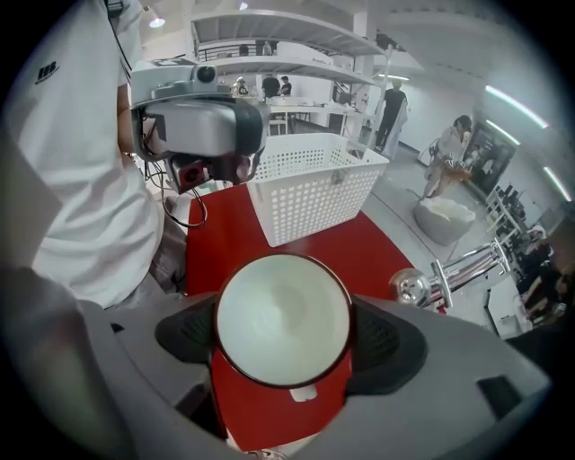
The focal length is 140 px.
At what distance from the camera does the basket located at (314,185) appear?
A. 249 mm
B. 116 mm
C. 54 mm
A
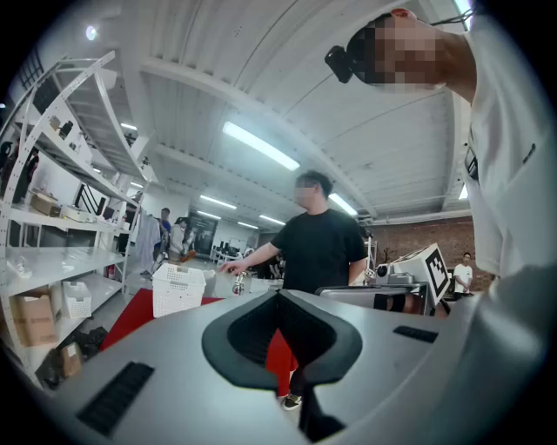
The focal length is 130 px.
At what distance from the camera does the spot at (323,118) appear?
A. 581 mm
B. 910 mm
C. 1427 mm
C
